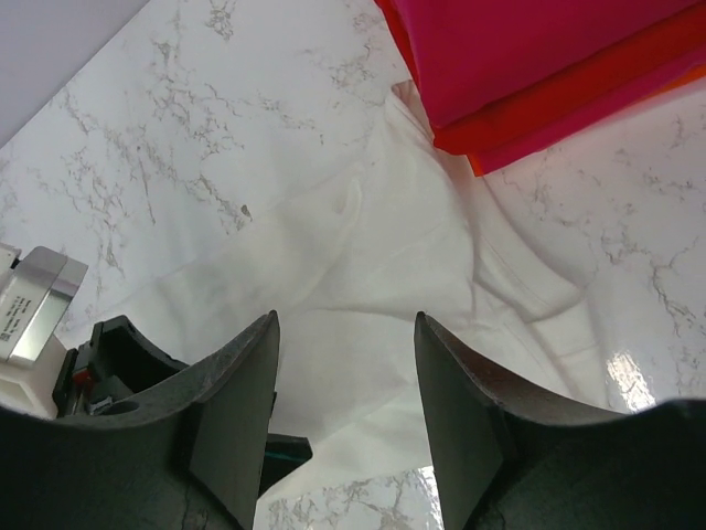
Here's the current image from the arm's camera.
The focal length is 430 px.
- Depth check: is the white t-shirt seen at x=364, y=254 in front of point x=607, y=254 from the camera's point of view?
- No
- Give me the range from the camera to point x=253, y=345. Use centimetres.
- Around 11.3 centimetres
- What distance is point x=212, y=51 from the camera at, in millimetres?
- Around 436 millimetres
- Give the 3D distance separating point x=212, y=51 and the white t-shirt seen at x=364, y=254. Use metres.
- Around 0.283 metres
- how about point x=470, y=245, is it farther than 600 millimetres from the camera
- No
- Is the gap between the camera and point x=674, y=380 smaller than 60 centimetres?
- Yes
